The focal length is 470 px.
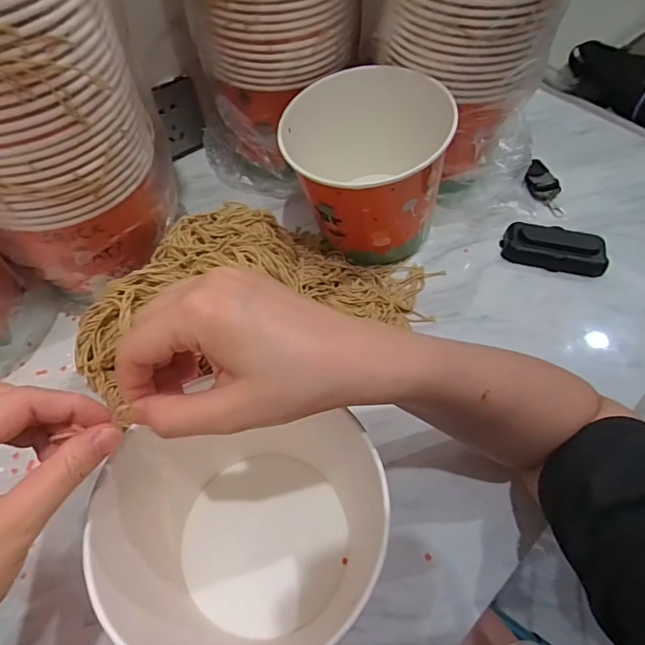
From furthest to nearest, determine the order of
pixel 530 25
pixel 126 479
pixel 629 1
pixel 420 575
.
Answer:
pixel 629 1, pixel 530 25, pixel 420 575, pixel 126 479

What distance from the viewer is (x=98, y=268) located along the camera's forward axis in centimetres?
44.1

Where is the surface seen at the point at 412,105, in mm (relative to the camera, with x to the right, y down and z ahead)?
(111, -270, 580)

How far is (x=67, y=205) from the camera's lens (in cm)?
37.1

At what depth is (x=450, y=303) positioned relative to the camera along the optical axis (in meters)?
0.497

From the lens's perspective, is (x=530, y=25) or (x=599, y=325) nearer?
(x=530, y=25)

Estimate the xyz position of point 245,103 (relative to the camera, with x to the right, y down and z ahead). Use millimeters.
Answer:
(-87, -246, 523)

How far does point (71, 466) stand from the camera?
0.224m

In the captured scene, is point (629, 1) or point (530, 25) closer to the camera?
point (530, 25)

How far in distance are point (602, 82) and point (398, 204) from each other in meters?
0.815

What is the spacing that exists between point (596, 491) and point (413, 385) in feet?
0.461

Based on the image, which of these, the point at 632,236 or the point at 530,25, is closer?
the point at 530,25

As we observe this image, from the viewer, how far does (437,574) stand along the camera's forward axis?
0.357m

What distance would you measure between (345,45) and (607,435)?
0.432 m

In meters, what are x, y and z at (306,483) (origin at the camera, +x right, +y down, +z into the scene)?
(-0.013, 0.135, 0.389)

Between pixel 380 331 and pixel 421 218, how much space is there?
25.4 centimetres

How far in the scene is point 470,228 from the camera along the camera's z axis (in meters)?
0.566

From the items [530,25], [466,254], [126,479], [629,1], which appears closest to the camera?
[126,479]

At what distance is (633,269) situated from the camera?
49.9 cm

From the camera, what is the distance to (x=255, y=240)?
420 millimetres

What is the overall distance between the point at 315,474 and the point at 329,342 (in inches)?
7.98

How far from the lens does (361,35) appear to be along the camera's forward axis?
1.536 feet

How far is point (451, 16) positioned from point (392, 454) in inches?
15.30
